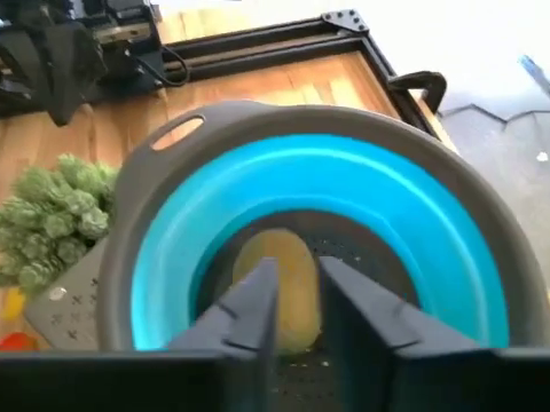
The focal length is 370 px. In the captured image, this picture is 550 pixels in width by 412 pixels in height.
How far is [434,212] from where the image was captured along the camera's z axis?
21.0cm

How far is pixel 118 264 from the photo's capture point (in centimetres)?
17.0

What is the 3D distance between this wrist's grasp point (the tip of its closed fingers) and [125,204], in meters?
0.11

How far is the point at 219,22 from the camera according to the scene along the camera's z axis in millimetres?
608

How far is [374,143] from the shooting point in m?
0.22

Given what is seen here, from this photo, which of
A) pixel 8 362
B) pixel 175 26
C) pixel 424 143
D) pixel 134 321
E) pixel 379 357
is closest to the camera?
pixel 8 362

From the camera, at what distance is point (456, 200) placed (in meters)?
0.20

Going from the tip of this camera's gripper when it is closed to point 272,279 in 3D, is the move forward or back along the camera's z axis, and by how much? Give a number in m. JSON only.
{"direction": "back", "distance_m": 0.022}

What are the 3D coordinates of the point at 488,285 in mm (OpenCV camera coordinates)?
(103, 39, 181)

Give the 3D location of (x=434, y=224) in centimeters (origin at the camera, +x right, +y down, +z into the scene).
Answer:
(9.0, 1.1, 21.1)

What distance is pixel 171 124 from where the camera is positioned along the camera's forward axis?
8.49 inches

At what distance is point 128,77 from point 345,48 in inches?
12.69

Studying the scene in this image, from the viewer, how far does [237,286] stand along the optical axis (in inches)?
3.25

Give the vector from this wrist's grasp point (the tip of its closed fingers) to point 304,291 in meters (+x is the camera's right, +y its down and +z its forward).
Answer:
(0.006, 0.024, 0.080)

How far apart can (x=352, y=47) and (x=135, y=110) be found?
336mm

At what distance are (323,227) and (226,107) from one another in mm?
101

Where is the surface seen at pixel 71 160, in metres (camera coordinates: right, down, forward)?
(-0.180, -0.040, 0.323)

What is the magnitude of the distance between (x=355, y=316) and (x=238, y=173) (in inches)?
6.33

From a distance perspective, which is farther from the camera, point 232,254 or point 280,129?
point 232,254

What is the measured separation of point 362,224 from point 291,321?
0.306 feet

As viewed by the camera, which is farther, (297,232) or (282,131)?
(297,232)

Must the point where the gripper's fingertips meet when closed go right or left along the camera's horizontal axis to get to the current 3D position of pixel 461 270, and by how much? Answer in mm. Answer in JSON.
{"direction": "right", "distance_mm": 90}

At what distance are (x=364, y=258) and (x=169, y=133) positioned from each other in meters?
0.14

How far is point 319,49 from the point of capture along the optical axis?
56.1 cm

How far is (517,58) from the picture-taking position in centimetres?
185.1

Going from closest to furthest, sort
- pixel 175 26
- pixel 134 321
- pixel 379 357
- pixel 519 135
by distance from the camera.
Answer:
pixel 379 357 → pixel 134 321 → pixel 175 26 → pixel 519 135
